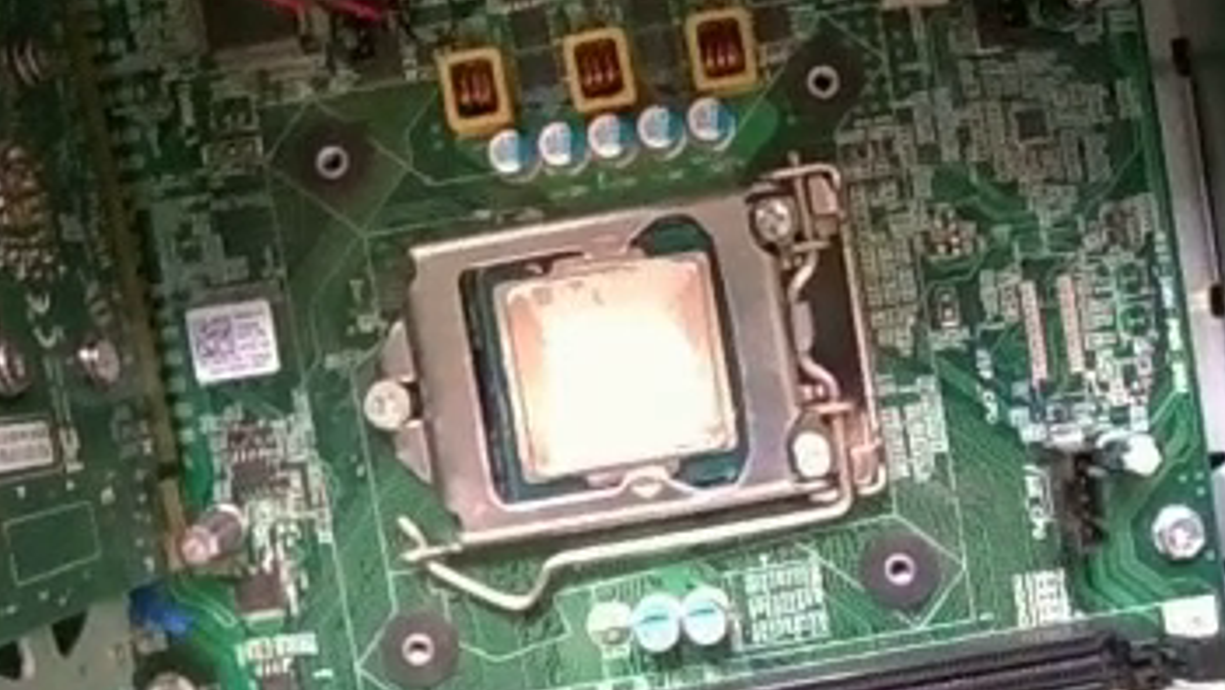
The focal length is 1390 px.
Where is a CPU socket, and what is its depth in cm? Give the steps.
Location: (621, 383)
Endpoints: (393, 445), (866, 345)
Span in the image = √((866 - 393)² + (445 - 345)²) = 483 px
Physical span ≈ 7.3 cm
Distance = focal length × physical span / span in the image = 1390 × 7.3 / 483 = 21.0 cm
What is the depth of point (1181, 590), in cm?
21.4
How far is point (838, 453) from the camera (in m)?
0.210
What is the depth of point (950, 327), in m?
0.211
